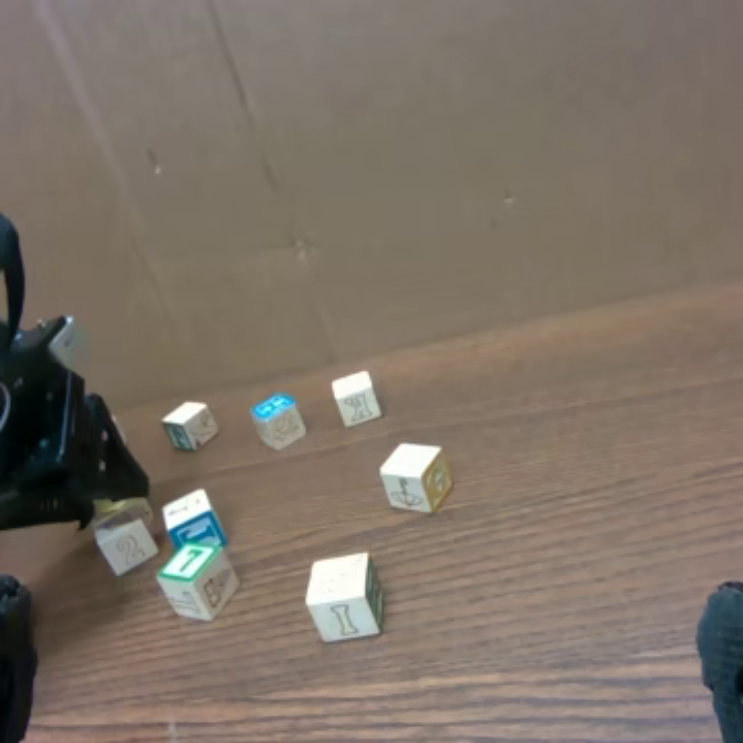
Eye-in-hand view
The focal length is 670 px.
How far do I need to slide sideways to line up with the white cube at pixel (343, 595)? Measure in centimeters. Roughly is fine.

2 centimeters to the left

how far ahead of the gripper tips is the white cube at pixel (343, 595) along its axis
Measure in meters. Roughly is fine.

0.18 meters

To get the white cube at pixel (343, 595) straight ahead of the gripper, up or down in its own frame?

down

